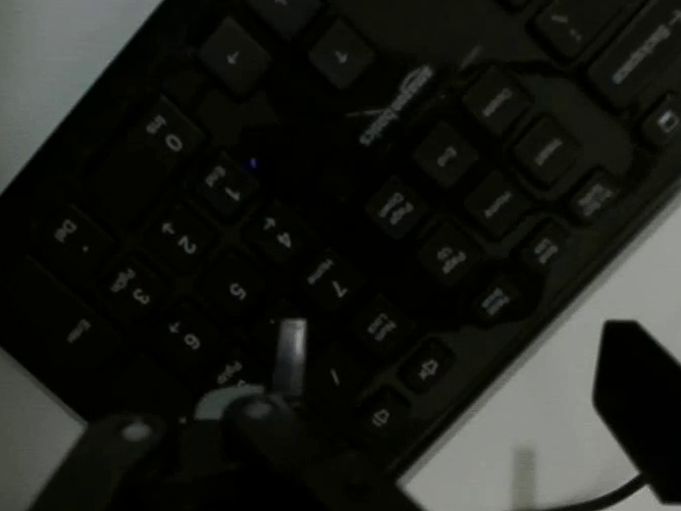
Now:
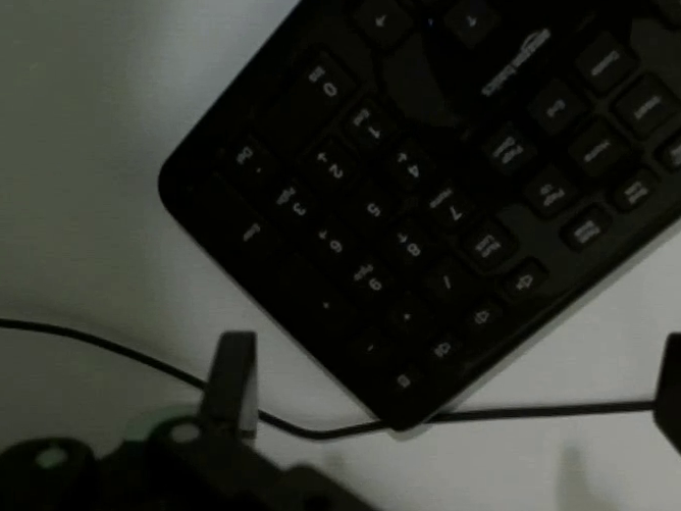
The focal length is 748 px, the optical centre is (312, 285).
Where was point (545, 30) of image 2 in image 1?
[427, 66]
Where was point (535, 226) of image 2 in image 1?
[435, 300]
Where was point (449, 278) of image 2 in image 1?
[336, 372]
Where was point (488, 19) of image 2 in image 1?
[361, 55]
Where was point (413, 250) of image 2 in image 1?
hidden
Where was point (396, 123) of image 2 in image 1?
[258, 182]
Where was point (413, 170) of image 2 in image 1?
[284, 239]
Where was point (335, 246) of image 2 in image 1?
[192, 341]
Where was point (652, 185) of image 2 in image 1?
[562, 241]
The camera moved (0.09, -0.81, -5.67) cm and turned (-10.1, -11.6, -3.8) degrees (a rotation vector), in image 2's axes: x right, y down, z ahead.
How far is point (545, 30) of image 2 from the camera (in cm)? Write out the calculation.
In image 1: (427, 66)
Lens distortion: small
Without the rotation = (427, 66) rotated by (10.1, 11.6, 3.8) degrees = (626, -90)
Disparity in y = -90 - 30 = -120 px
Pixels from centre = -90 - 285 = -375 px
Depth = (focal length · move down - pixels from centre · move ahead) / disparity = (748 · (-0.81) - (-375) · (-5.67)) / (-120) = (-605.88 - 2126.25) / (-120) = -2732.13 / (-120) = 22.8 cm
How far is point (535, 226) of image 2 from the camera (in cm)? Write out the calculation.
In image 1: (435, 300)
Lens distortion: small
Without the rotation = (435, 300) rotated by (10.1, 11.6, 3.8) degrees = (604, 178)
Disparity in x = 604 - 535 = 69 px
Pixels from centre = 604 - 312 = 292 px
Depth = (focal length · move right - pixels from centre · move ahead) / disparity = (748 · 0.09 - 292 · (-5.67)) / 69 = (67.32 - (-1655.64)) / 69 = 1722.96 / 69 = 25.0 cm
